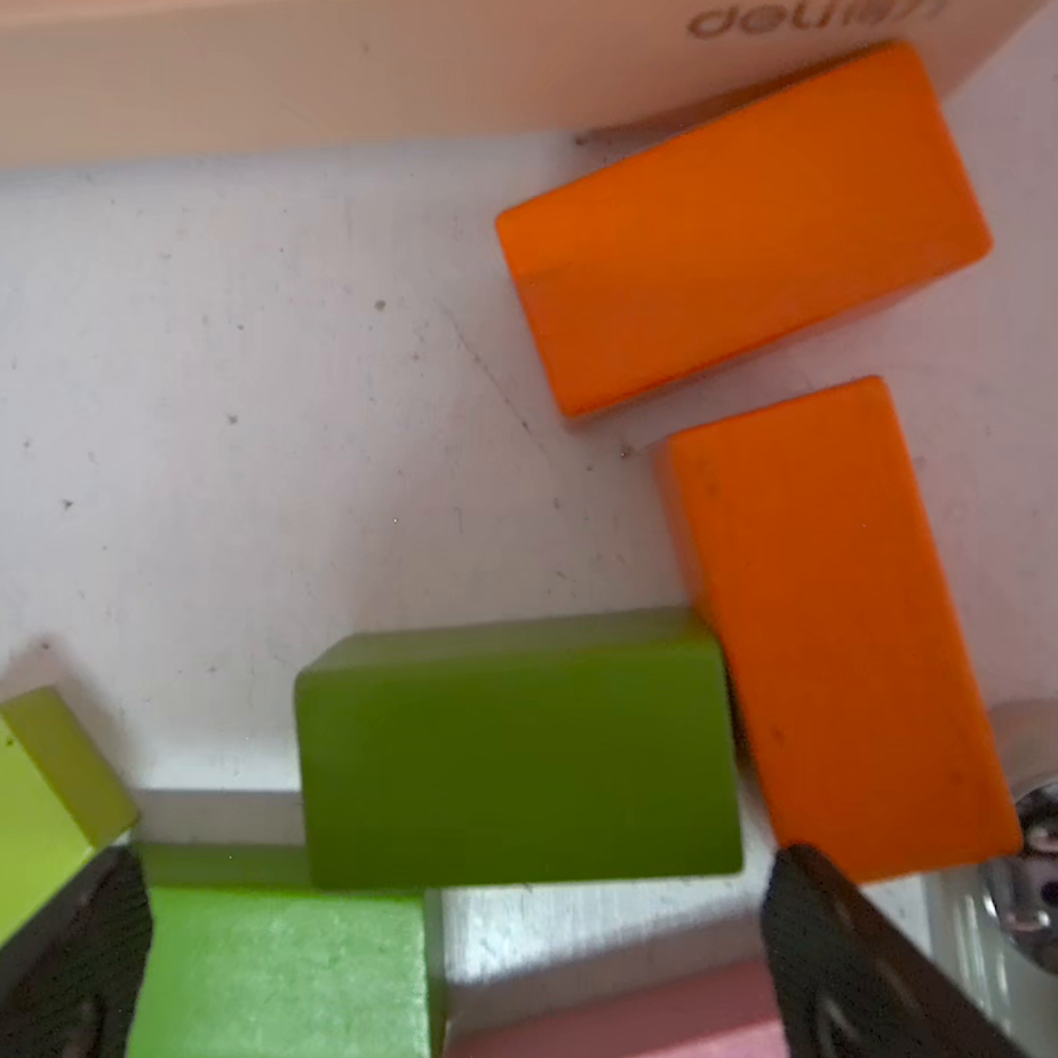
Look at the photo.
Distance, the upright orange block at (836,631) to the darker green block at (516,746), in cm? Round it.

5 cm

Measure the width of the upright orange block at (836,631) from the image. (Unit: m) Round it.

0.03 m

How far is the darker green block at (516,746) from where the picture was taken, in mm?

109 mm

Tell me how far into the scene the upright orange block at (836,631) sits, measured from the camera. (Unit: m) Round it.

0.10 m

